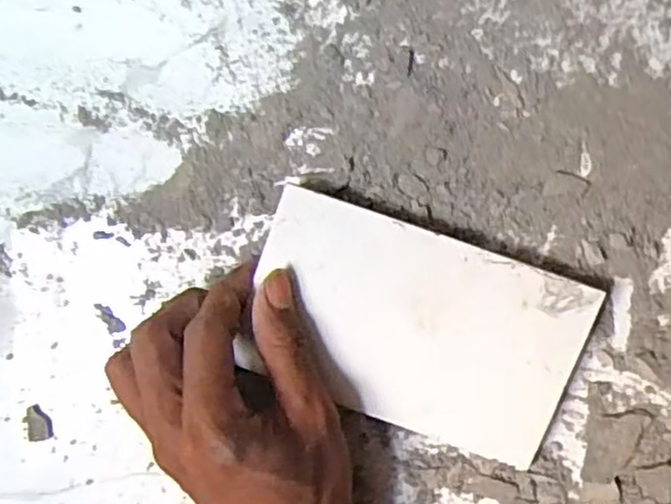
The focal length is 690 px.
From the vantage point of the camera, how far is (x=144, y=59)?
0.323 m

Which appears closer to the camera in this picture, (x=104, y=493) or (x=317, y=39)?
(x=317, y=39)

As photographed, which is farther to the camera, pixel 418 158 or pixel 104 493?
pixel 104 493

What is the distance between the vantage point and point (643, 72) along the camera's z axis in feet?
0.977

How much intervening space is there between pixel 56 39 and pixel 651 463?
0.337m

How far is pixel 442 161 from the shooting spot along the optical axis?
1.017 feet

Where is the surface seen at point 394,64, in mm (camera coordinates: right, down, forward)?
(26, -83, 308)

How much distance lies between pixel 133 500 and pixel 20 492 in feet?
0.198

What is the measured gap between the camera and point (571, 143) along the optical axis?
0.999 ft

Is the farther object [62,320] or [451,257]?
[62,320]

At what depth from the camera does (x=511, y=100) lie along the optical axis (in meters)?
0.305

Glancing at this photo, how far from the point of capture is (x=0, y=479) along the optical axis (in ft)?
1.168

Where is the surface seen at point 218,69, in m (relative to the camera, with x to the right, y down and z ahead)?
(-0.054, -0.084, 0.319)

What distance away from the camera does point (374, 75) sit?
0.311 metres

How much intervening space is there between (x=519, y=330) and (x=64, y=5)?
25.6 cm

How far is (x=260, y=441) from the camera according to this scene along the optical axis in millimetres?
279

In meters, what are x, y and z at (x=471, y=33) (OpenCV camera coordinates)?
(0.060, -0.096, 0.304)

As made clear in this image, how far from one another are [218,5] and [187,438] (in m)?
0.191

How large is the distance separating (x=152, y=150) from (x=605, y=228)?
20.9 centimetres

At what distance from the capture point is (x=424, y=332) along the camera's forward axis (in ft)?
1.005

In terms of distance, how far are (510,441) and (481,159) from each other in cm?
12.8
